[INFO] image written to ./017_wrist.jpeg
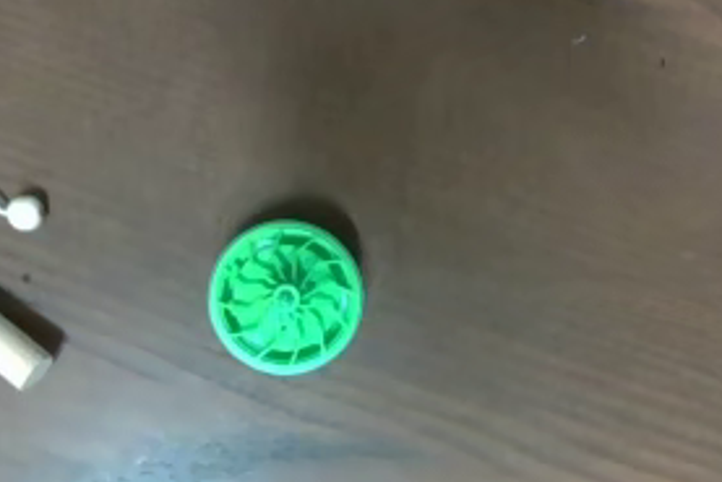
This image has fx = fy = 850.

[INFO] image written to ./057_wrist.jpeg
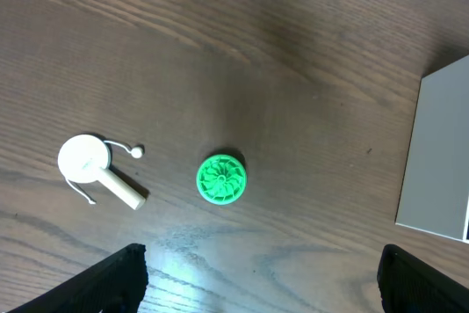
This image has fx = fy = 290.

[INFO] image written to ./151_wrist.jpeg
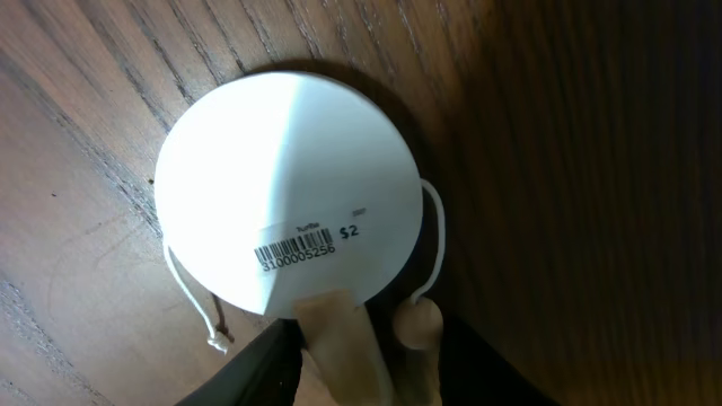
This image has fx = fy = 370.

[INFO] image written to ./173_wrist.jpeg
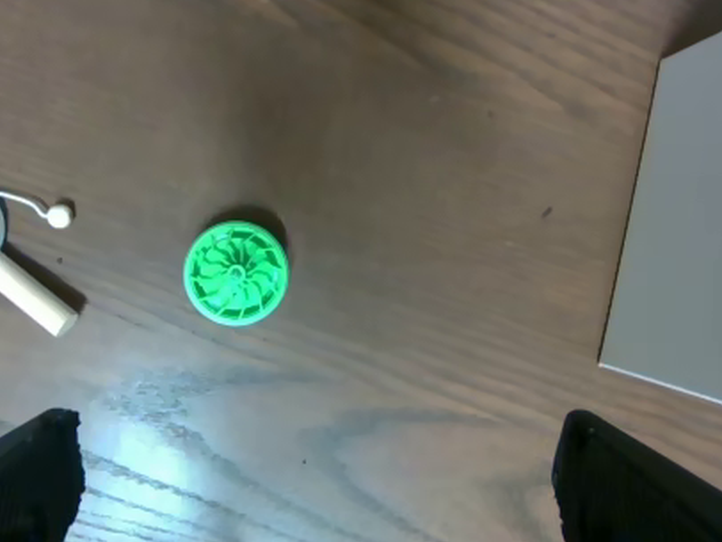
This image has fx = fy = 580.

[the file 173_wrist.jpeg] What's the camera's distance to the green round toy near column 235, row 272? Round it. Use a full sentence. Seen from the camera, the green round toy near column 235, row 272 lies at a depth of 11 in.
